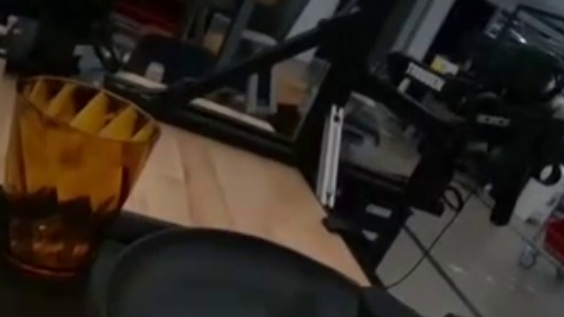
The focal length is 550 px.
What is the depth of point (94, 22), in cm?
68.6
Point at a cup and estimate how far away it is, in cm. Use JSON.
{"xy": [73, 172], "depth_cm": 33.4}
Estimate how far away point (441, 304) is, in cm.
263.0
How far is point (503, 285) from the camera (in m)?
3.248
